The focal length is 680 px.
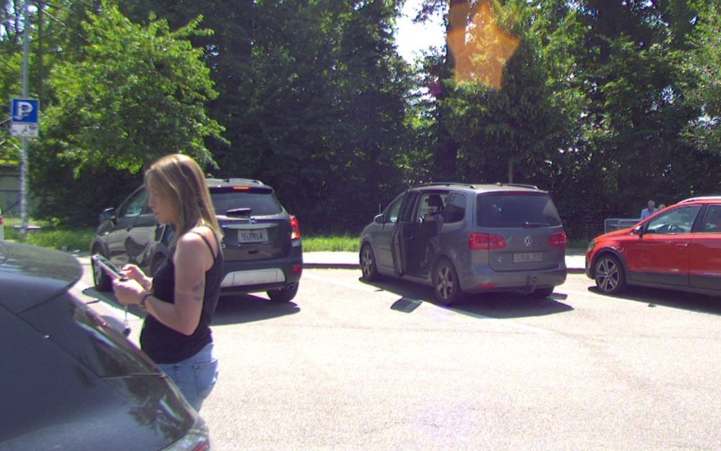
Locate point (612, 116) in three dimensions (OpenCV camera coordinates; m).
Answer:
(10.13, -4.20, 26.10)

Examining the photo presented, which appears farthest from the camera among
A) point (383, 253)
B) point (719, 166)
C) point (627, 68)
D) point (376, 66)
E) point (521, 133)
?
point (376, 66)

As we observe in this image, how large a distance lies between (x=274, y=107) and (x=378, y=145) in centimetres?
481

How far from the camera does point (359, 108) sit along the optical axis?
27.9m

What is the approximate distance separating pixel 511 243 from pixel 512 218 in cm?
62

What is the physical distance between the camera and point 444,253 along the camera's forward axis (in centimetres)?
943

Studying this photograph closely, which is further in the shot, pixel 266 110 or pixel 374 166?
pixel 374 166

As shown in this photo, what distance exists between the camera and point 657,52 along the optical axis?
83.2 feet

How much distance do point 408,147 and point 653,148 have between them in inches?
367

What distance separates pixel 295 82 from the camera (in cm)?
2832

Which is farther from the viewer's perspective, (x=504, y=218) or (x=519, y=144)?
(x=519, y=144)

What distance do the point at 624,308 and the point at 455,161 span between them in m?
21.3

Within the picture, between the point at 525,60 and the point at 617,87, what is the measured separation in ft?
27.2

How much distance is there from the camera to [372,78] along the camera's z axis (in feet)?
85.7

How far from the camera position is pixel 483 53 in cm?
1825

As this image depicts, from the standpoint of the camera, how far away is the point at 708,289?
852 cm

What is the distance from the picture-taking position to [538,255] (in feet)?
29.1

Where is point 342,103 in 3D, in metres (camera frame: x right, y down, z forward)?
(-0.70, -4.82, 27.71)

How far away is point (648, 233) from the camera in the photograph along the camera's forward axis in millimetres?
9448

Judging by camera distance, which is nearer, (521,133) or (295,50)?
(521,133)

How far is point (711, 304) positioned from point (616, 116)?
18.6m

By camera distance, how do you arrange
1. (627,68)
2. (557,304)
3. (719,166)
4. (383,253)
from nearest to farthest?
(557,304) → (383,253) → (719,166) → (627,68)

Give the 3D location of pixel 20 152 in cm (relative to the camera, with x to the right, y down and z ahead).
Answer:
(-1800, -383, 3817)
